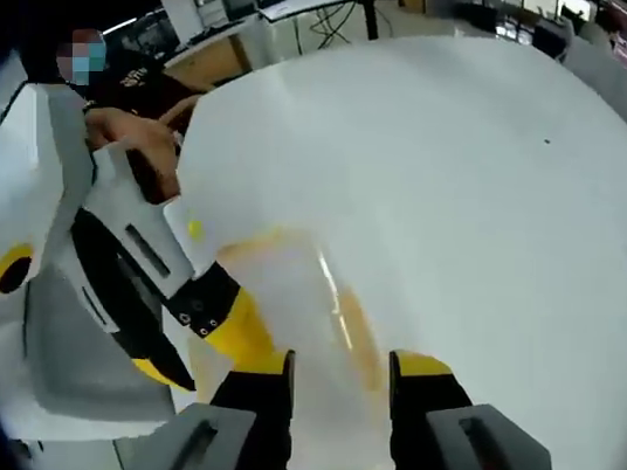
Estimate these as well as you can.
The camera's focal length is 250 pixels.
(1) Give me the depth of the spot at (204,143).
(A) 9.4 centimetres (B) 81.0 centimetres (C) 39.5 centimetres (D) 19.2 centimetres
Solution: C
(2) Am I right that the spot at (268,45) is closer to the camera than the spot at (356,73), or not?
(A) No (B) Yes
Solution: A
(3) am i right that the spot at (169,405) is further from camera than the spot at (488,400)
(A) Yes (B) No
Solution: A
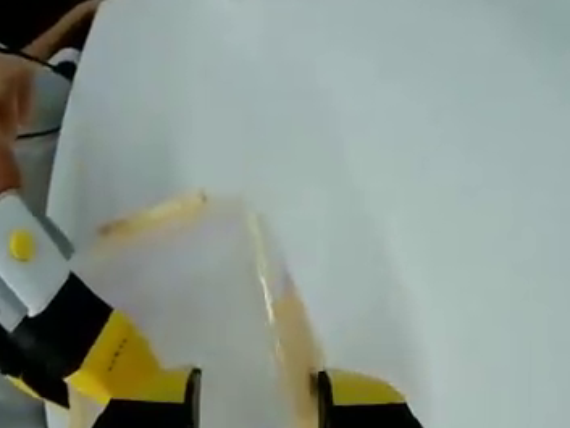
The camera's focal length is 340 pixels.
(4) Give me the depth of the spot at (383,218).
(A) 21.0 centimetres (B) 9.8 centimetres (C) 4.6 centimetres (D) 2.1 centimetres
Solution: A
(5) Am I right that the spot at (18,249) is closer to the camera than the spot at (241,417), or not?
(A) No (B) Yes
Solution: B
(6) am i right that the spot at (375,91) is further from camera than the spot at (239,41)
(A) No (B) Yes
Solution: A
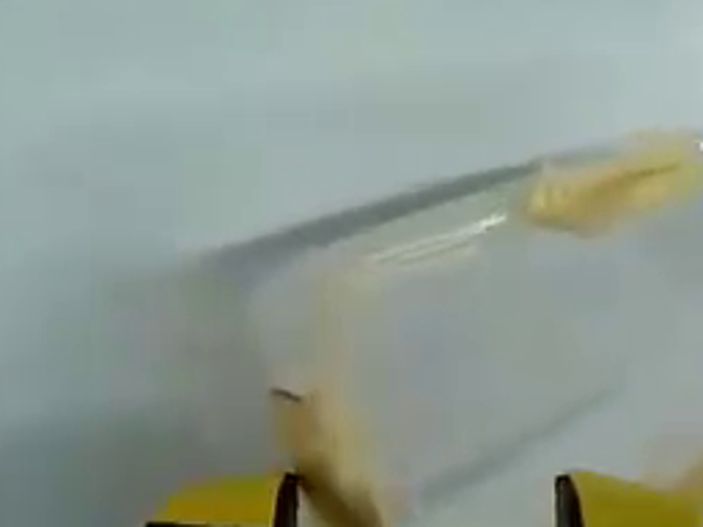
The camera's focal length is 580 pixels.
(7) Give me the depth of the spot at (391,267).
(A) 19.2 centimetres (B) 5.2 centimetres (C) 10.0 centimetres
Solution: A
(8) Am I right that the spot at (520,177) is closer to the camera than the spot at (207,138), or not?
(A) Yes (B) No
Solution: B
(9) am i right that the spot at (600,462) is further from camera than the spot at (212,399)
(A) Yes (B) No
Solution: A
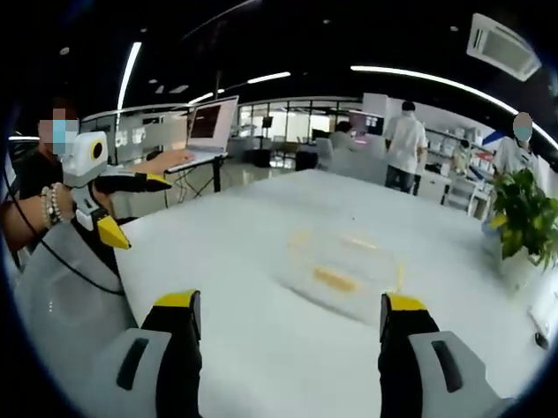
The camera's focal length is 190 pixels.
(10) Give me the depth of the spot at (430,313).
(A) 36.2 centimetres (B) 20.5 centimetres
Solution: B
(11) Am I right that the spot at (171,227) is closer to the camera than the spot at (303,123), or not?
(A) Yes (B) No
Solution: A
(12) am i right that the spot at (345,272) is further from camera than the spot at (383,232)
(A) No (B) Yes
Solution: A
